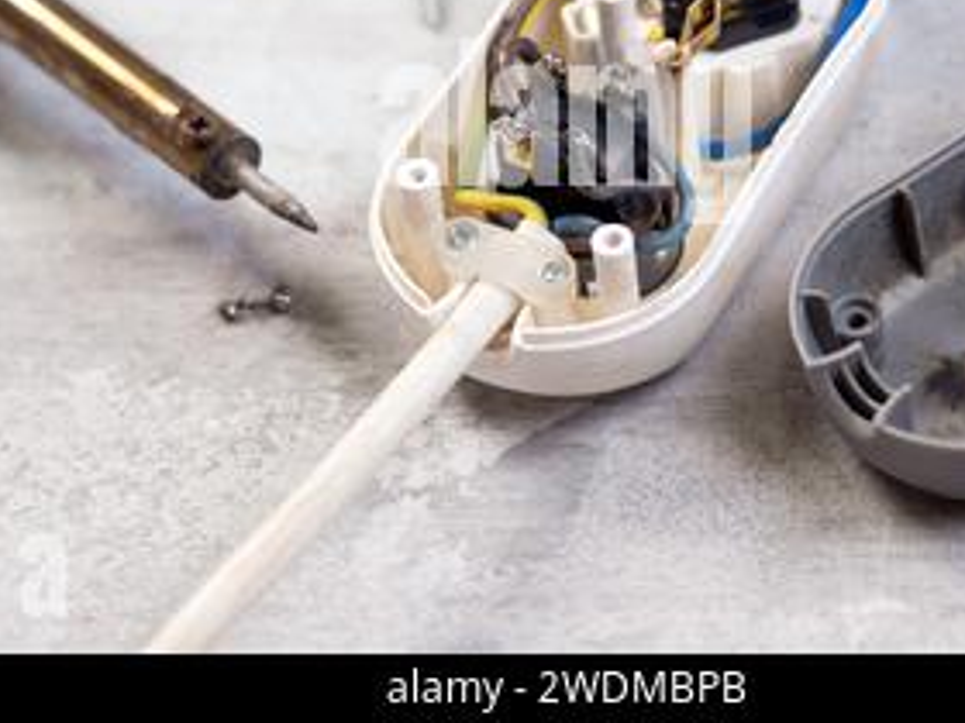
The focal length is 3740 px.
> Find the distance between the white power cable and the camera. Give it in centimetres. Roughly is fine.
58 centimeters
> Length of the straight line joining the white power cable near (x=339, y=469) and the blue wire near (x=842, y=25), in centimetres? Roughly is fine.
13 centimeters
